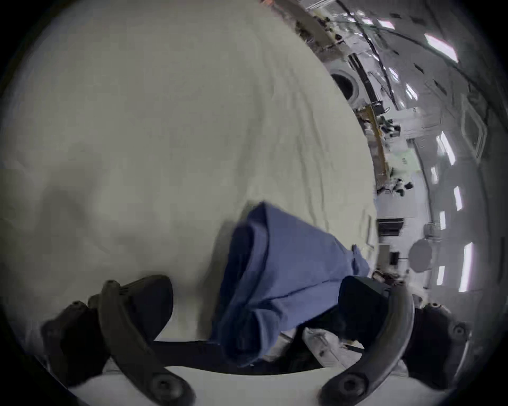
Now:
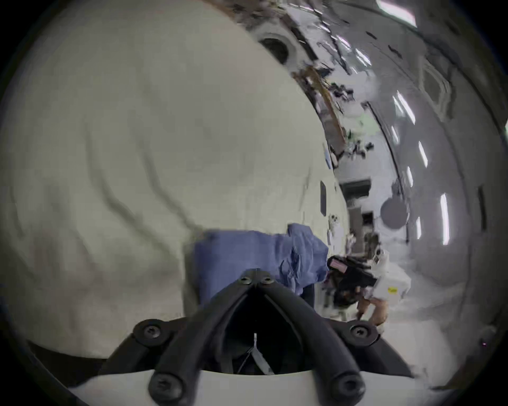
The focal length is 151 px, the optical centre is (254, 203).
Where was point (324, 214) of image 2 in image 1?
[367, 242]
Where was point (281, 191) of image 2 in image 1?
[354, 220]
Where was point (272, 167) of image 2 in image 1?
[352, 203]
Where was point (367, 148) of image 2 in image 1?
[406, 186]
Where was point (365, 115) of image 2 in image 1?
[409, 152]
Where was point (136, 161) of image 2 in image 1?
[320, 190]
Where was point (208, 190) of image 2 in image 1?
[335, 213]
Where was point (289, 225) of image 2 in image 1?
[353, 245]
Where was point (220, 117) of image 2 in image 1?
[338, 165]
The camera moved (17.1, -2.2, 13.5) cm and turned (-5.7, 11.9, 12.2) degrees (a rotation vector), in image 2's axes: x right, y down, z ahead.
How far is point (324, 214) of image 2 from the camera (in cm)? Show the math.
Match in image 1: (367, 242)
Lens distortion: too large to triangulate
Estimated depth ≈ 66.2 cm
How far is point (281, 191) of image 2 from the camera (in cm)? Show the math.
Match in image 1: (354, 220)
Lens distortion: too large to triangulate
Estimated depth ≈ 36.1 cm
